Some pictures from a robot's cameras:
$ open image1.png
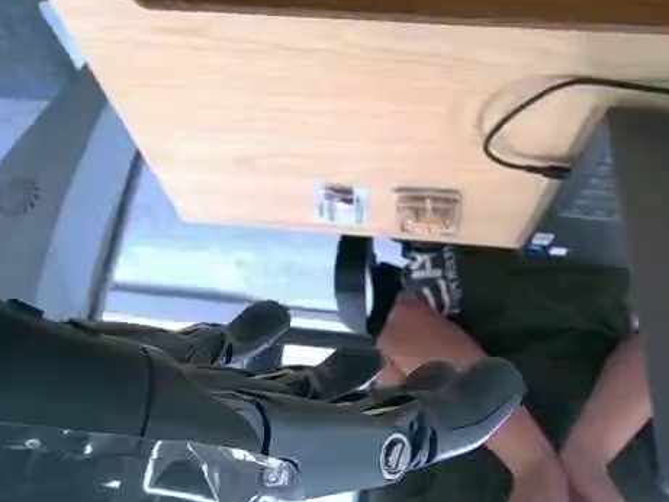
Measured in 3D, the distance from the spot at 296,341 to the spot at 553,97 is 331 cm.
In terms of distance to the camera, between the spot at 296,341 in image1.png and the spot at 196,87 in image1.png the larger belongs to the spot at 296,341 in image1.png.
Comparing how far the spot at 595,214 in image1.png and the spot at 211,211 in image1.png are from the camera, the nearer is the spot at 595,214 in image1.png.
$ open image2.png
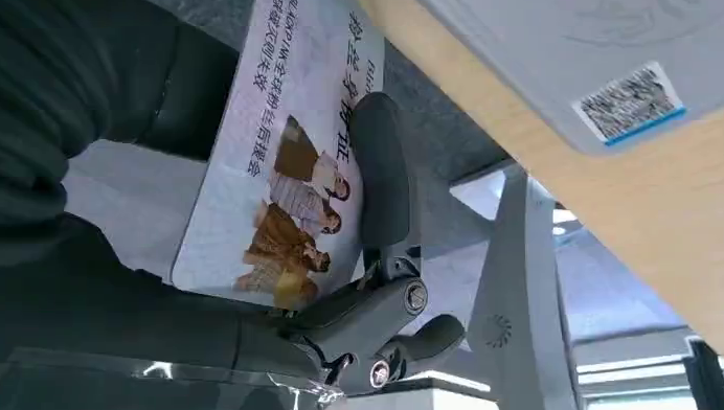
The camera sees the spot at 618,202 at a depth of 21 cm.
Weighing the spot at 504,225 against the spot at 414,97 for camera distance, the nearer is the spot at 414,97.
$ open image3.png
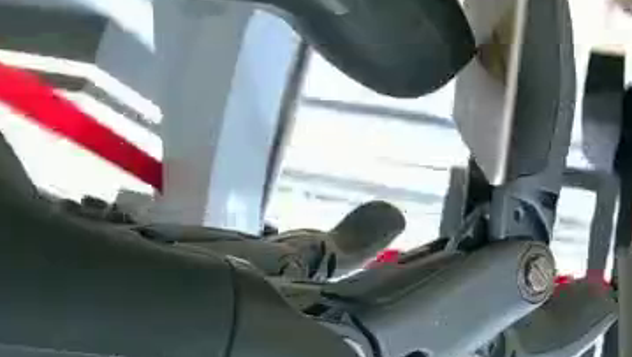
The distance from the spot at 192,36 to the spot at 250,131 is 19 cm.
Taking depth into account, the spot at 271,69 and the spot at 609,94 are 68 cm apart.
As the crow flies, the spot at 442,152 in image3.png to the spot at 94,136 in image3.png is 259 cm.
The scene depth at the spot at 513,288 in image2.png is 121 cm.
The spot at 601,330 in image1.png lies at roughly 88 cm from the camera.
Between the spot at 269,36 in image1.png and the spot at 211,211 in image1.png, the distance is 30 cm.
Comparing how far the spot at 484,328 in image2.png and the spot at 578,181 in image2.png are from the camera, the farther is the spot at 484,328 in image2.png.
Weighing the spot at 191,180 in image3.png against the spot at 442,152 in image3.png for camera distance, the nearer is the spot at 191,180 in image3.png.
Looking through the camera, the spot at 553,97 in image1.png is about 42 cm away.
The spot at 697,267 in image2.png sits 27 cm from the camera.
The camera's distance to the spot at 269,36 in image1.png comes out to 40 cm.
